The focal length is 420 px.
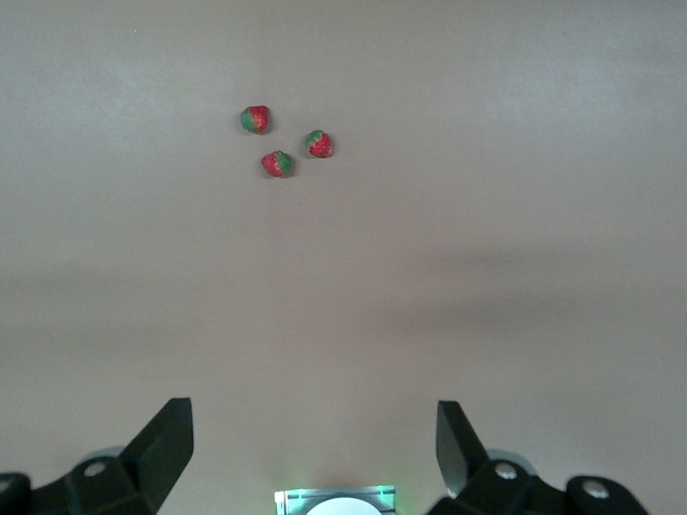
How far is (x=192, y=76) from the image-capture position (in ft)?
1.685

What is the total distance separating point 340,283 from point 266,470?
33.3 centimetres

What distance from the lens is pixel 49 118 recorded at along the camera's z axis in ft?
1.690

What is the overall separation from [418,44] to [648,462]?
0.768 meters

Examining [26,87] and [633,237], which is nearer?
[26,87]

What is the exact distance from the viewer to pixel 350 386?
0.631 metres

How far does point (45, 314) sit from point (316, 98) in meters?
0.480

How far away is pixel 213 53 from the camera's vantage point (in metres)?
0.508

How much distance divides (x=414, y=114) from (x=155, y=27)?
1.101 feet

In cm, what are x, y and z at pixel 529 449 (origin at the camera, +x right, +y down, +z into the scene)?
(30.1, 31.2, 67.7)

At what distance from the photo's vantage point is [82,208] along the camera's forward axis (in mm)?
545

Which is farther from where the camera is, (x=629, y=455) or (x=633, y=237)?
(x=629, y=455)

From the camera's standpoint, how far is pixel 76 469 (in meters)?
0.104

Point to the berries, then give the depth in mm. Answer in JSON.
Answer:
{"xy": [319, 147], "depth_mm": 522}

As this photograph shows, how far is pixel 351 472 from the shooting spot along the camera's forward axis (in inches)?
26.34

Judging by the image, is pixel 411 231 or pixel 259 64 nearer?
pixel 259 64

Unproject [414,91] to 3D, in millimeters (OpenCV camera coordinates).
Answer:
(88, -216, 532)

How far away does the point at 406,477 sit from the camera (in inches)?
26.65
